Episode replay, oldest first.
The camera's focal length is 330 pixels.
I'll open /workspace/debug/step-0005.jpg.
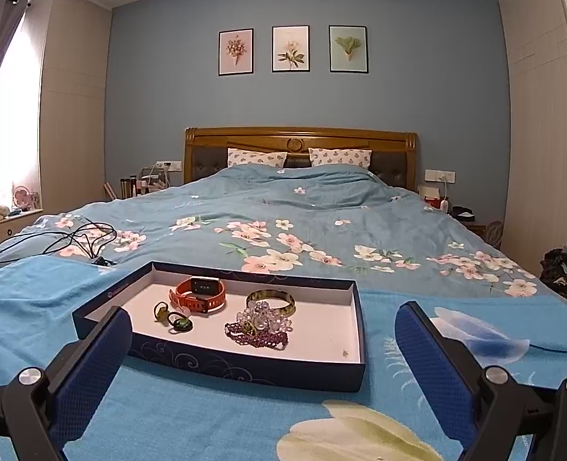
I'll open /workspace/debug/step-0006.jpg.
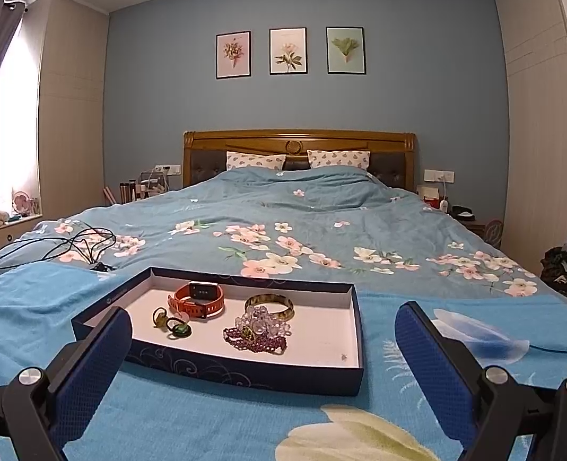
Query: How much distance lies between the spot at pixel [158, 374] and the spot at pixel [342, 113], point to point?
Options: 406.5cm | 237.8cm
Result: 237.8cm
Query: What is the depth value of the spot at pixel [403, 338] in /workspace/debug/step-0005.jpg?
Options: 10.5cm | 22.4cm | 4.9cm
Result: 10.5cm
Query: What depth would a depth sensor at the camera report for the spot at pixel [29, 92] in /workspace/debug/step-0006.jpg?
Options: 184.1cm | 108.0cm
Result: 184.1cm
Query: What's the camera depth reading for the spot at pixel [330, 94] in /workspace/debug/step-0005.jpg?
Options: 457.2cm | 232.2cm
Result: 232.2cm
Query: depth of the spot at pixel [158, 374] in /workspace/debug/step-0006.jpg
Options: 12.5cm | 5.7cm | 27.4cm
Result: 27.4cm
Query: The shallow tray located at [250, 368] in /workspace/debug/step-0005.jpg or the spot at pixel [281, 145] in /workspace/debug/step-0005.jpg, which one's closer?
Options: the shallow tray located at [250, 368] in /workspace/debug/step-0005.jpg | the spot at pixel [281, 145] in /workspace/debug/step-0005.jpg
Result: the shallow tray located at [250, 368] in /workspace/debug/step-0005.jpg
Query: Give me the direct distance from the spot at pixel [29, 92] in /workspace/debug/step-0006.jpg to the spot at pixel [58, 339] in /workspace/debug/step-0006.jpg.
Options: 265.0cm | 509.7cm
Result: 265.0cm
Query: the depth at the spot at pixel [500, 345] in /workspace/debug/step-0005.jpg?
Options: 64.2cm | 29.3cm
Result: 29.3cm
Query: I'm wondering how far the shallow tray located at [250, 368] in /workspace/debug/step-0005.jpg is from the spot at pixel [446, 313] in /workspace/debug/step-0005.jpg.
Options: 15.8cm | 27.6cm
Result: 27.6cm
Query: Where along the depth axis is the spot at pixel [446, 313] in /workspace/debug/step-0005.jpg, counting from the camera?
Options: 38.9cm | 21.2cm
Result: 38.9cm
